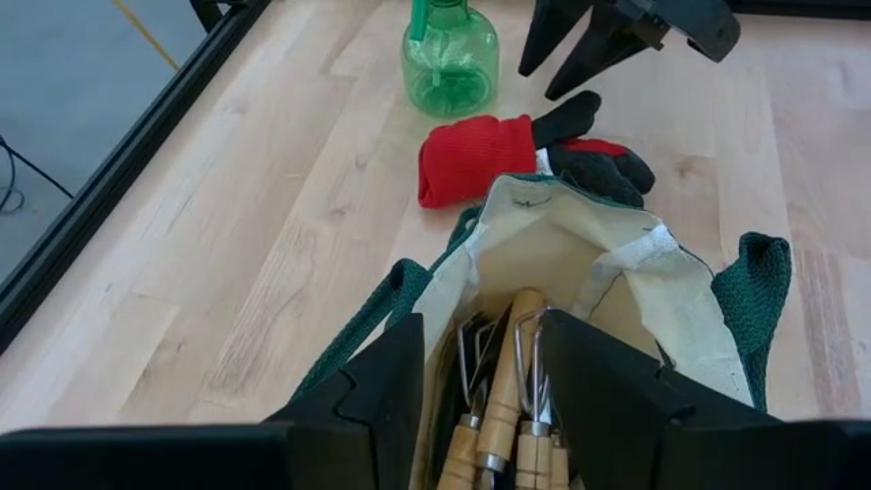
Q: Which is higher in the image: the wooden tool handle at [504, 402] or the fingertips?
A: The fingertips.
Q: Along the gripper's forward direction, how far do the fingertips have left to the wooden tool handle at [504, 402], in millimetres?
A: 75 millimetres.
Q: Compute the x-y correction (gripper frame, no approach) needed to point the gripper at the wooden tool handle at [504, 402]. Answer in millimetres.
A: Right by 20 millimetres, down by 84 millimetres.
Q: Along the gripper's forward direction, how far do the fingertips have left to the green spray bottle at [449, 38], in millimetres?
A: 303 millimetres.
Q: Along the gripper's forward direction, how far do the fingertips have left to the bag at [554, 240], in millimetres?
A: 91 millimetres.
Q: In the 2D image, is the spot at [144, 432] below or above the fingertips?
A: Below.
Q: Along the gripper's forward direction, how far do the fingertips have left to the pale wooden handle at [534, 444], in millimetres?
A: 67 millimetres.
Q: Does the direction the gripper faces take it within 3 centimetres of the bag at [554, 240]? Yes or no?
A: No.
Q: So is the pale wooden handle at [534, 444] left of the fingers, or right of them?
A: Right.
